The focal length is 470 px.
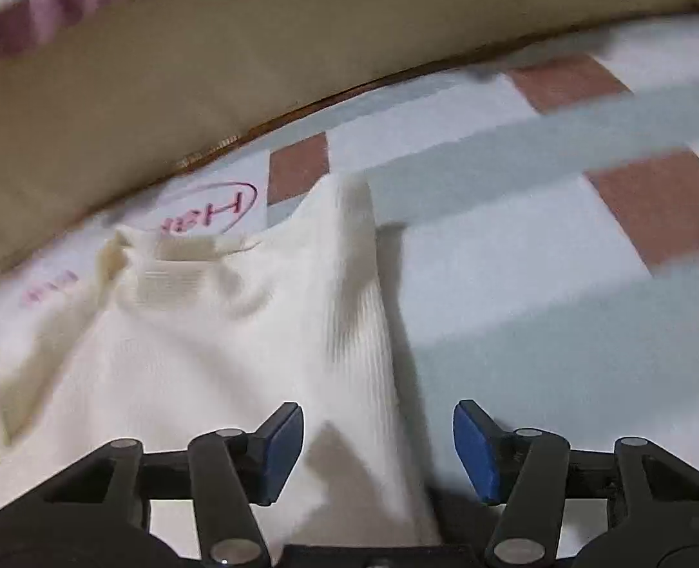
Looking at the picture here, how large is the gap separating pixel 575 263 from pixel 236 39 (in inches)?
11.04

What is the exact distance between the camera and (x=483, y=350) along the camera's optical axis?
20.4 centimetres

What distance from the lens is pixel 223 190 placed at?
0.34 m

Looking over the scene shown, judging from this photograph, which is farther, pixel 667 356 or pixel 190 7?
pixel 190 7

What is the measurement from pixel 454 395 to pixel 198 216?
0.754 feet

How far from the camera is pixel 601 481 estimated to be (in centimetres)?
7.9

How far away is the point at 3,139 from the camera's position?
343mm

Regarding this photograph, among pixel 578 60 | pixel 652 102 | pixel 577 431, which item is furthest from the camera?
pixel 578 60

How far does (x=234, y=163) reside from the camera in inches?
14.41

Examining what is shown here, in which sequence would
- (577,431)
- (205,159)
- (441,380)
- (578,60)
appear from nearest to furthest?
(577,431)
(441,380)
(578,60)
(205,159)

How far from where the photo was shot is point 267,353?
0.20 metres

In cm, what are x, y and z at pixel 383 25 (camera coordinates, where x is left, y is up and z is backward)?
(-2.3, 19.4, -31.8)

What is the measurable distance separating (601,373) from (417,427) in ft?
0.27

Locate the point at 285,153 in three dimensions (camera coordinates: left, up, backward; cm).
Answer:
(4.9, 10.0, -35.5)

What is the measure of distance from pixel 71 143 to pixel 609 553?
0.45 meters

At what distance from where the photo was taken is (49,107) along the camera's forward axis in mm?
331

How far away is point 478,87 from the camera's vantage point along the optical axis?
13.31 inches

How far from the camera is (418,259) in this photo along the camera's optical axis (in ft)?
0.82

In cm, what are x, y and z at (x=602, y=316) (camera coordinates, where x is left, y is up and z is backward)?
(-11.3, -1.4, -19.2)

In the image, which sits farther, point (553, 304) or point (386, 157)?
point (386, 157)

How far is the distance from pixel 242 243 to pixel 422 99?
0.19 m

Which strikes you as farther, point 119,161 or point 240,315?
point 119,161

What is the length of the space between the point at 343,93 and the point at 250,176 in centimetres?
10.2
